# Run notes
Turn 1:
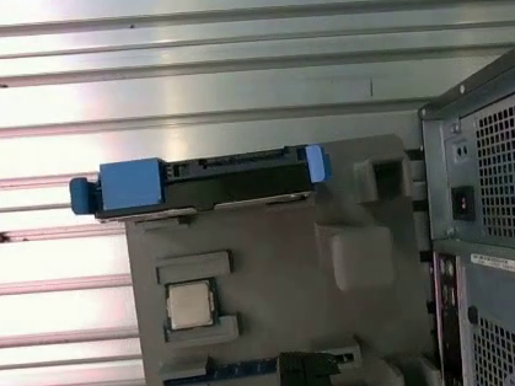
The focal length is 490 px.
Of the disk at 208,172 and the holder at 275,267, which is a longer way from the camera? The holder.
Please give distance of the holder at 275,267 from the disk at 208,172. 16.3 centimetres.
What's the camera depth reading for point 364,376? 36.5 centimetres.
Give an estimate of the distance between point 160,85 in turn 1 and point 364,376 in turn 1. 27.3 centimetres.
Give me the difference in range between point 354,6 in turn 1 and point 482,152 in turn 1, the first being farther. 8.1 centimetres.
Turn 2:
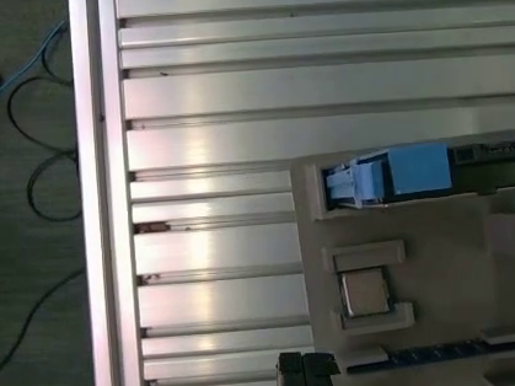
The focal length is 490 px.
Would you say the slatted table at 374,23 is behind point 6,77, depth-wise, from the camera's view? No.
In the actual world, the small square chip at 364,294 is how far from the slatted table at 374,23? 21.0 centimetres.
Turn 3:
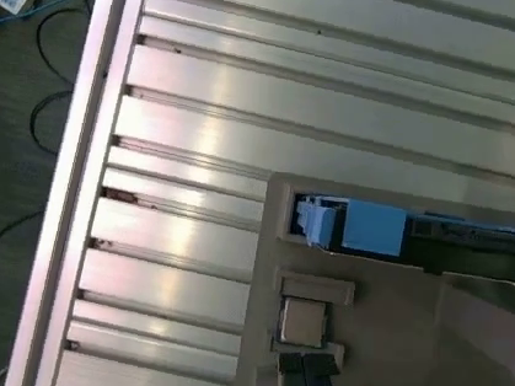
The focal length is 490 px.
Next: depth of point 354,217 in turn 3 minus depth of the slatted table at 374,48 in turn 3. -16.3 centimetres.
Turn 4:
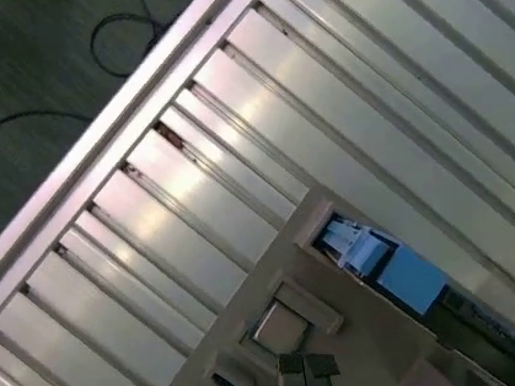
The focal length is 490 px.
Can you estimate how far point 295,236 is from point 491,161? 16.6 centimetres.
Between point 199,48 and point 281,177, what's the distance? 11.7 centimetres.
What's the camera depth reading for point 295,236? 36.4 centimetres.
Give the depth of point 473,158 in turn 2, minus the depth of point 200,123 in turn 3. -15.5 centimetres.
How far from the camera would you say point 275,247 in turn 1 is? 36.9 centimetres.
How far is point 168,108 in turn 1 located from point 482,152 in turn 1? 22.9 centimetres.
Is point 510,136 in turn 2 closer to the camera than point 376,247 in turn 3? No.
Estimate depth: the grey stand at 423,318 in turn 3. 36.5 centimetres.
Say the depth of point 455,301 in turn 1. 32.8 centimetres.
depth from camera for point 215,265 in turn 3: 37.6 centimetres.
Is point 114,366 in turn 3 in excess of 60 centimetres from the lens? No.
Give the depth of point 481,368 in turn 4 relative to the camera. 21.9 centimetres.
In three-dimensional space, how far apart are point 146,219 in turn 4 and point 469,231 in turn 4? 25.0 centimetres.
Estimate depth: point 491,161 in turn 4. 37.6 centimetres.
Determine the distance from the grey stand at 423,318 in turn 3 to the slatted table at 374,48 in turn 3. 21.0 centimetres.
